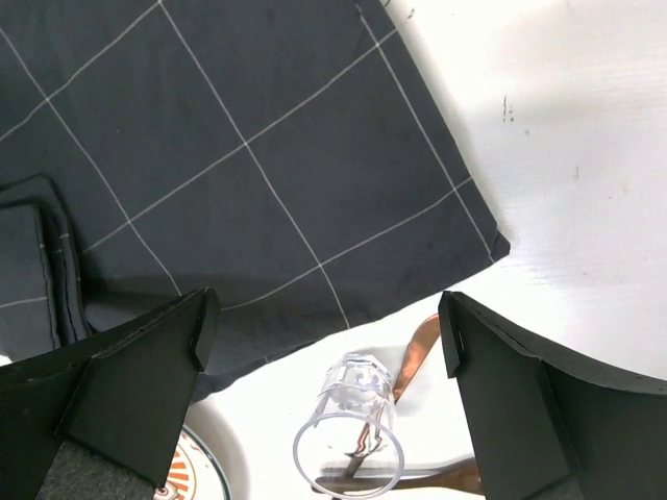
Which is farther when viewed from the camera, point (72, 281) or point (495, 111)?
point (72, 281)

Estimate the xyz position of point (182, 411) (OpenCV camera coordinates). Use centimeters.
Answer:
(-5.0, 5.1, 12.6)

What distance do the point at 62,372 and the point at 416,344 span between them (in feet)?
0.760

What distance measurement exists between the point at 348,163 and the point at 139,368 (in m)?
0.170

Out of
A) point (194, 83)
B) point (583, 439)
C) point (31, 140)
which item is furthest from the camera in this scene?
point (31, 140)

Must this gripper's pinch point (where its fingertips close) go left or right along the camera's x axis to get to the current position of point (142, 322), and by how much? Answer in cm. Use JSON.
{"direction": "left", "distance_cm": 4.8}

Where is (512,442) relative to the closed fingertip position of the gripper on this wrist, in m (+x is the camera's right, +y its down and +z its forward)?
(0.044, 0.025, -0.058)

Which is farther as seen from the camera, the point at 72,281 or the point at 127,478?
the point at 72,281

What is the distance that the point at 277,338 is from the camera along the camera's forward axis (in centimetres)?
27.8

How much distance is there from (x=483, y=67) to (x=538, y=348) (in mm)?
178

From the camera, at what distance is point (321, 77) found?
0.228m

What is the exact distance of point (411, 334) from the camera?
0.278 meters

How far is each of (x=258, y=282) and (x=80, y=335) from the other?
13.2 cm

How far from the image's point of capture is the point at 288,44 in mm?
225

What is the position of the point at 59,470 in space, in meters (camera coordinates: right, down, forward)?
(-0.051, 0.040, 0.073)

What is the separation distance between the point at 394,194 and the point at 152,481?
18.3 cm

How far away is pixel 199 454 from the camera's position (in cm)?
33.3

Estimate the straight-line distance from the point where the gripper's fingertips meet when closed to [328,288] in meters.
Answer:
0.113

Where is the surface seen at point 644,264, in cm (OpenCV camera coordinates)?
(18.0, 1.0, 24.2)

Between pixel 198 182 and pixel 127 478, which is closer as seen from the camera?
pixel 127 478

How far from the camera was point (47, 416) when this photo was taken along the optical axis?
0.069m

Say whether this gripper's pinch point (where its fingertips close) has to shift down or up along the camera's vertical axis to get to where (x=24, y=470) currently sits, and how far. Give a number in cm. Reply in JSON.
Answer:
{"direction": "down", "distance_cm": 1.7}

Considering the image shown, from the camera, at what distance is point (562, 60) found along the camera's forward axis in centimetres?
21.2

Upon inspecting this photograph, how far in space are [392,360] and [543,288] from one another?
11.1cm

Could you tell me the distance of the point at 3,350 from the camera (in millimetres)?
314

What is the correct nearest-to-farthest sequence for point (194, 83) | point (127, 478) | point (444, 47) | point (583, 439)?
point (583, 439), point (127, 478), point (444, 47), point (194, 83)

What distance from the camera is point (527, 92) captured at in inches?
8.64
